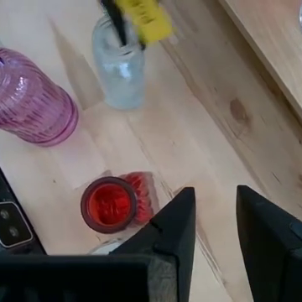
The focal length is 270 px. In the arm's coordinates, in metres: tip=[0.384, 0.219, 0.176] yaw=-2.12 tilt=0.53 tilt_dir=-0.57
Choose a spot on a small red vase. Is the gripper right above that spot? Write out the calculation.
Small red vase: at (109, 204)
Going straight down, the gripper lands at: (198, 198)
Error right in the picture: about -0.065 m
Error up in the picture: about -0.003 m
Picture right, in the arm's axes = (cos(yaw), sin(yaw)) = (cos(-2.12), sin(-2.12)) = (-0.522, -0.853)
Picture up, in the arm's axes = (-sin(yaw), cos(yaw)) = (0.853, -0.522)
Move = error right * picture right + error up * picture up = -0.065 * (-0.522, -0.853) + (-0.003) * (0.853, -0.522) = (0.031, 0.057) m
Target = tip + move = (0.384, 0.219) + (0.031, 0.057) = (0.415, 0.276) m
Length of the move = sqrt(0.031^2 + 0.057^2) = 0.065 m
Lined up (within 0.02 m)? 0.065 >= 0.02, so no
